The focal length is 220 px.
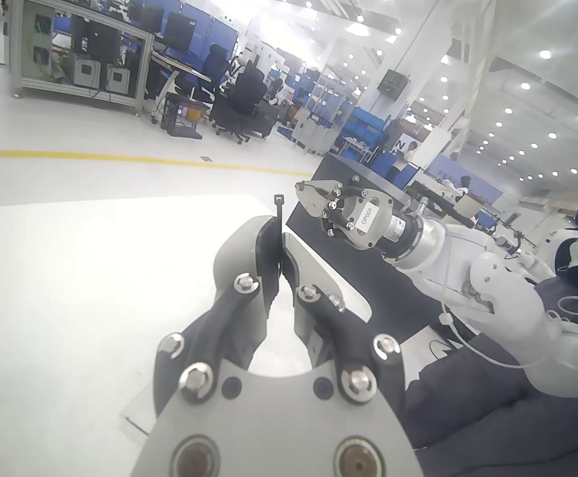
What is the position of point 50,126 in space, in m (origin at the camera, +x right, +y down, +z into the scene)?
(-2.005, -0.970, 1.704)

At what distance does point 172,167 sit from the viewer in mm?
2131

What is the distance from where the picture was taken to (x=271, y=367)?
14.61 inches

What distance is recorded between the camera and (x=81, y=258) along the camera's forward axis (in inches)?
14.13

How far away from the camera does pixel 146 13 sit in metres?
2.329

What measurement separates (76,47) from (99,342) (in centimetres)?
365.4

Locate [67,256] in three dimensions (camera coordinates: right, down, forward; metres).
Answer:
(-0.366, 0.032, 0.350)

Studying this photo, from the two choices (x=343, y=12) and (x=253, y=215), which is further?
(x=343, y=12)

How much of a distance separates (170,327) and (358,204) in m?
0.344

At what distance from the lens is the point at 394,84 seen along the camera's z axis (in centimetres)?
584.4

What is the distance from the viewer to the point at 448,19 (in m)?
5.086

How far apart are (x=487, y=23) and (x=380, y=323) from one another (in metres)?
8.612

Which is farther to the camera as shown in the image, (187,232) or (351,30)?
(351,30)

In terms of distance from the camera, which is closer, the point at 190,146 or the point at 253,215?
the point at 253,215

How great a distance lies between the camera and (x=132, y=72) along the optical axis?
2.434 m

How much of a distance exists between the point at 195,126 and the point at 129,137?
3.168 feet

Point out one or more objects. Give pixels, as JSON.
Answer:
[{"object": "black zip tie", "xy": [279, 208]}]

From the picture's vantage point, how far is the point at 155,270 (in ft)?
1.351
